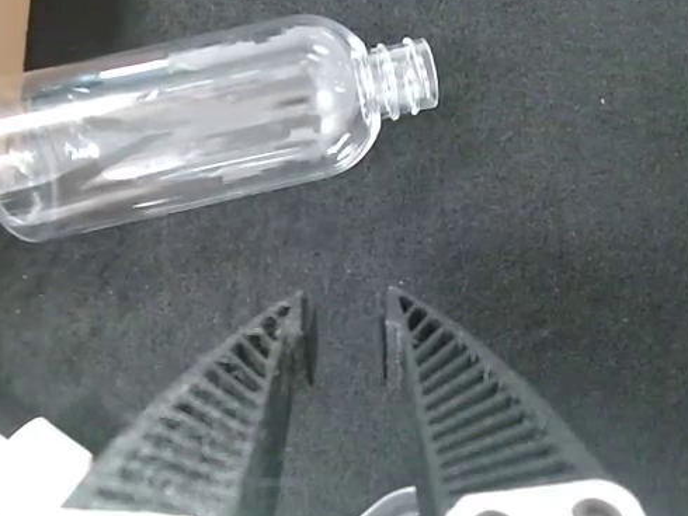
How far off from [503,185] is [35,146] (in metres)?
0.122

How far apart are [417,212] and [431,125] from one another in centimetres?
2.7

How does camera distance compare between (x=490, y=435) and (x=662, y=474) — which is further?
(x=662, y=474)

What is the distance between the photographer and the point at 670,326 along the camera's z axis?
0.579ft

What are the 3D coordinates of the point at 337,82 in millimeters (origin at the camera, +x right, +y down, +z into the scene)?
(-2, -43, 155)

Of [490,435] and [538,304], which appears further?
[538,304]

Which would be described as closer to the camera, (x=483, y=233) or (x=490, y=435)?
(x=490, y=435)

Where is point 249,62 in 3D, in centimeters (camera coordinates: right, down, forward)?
(-2.3, -4.7, 15.2)

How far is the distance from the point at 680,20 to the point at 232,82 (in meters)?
0.140

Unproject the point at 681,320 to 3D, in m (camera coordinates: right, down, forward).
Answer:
(0.095, 0.018, 0.177)

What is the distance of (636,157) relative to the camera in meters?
0.184

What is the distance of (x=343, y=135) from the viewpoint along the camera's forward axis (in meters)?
0.160

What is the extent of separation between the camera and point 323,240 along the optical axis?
0.184 metres

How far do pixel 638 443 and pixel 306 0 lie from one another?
161 mm

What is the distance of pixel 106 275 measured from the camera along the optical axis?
186 millimetres

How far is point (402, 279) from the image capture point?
181mm

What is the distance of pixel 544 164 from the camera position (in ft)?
0.606

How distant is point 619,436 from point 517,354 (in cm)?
3.5

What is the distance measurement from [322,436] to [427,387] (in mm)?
76

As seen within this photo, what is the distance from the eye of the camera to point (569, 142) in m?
0.185

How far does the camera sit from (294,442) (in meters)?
0.176
